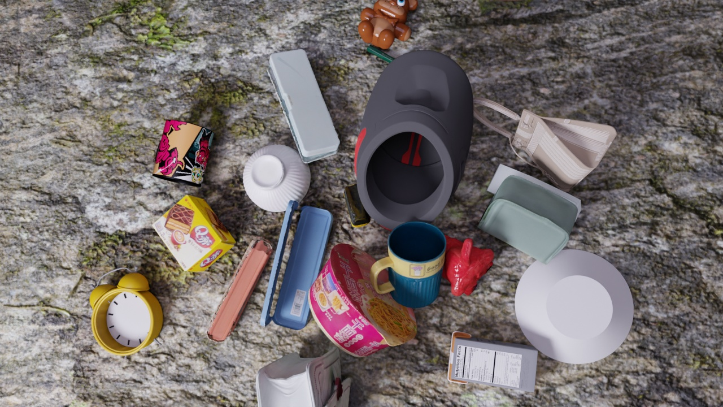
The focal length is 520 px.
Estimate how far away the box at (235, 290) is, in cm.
88.1
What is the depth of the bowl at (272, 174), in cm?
87.8
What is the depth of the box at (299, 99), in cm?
88.7
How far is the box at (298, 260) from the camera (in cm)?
84.9
